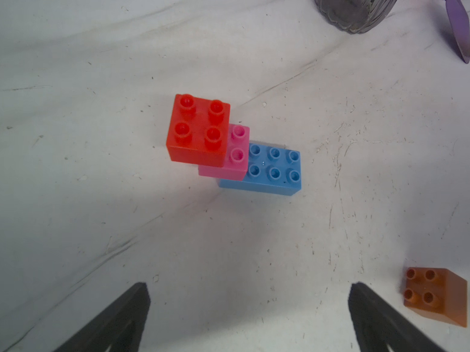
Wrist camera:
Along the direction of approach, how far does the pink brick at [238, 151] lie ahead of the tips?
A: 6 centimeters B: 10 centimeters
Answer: A
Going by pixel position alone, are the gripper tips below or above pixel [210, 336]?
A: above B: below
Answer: A
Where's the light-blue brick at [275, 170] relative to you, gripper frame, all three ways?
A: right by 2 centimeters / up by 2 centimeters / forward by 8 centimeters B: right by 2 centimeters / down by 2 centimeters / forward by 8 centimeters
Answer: A
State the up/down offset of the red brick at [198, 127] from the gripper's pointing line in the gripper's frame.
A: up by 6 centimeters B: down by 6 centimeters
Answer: A
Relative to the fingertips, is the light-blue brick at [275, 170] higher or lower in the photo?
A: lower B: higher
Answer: B
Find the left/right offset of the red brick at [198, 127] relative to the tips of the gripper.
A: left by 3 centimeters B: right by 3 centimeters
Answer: A
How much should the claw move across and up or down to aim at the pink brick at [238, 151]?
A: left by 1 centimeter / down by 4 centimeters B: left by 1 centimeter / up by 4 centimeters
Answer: B
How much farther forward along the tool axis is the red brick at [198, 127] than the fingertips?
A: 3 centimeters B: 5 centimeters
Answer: B
